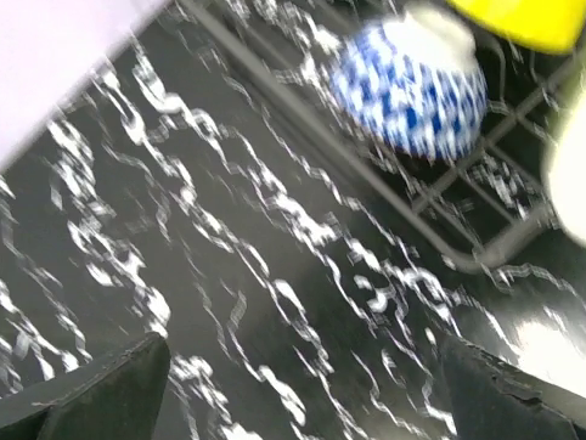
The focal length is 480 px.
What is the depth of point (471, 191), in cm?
37.6
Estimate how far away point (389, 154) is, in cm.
40.0
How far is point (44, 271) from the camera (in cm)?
47.9
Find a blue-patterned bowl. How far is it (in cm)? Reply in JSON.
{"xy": [409, 80], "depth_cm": 29.1}
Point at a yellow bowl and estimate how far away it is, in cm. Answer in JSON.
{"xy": [537, 20], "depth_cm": 29.8}
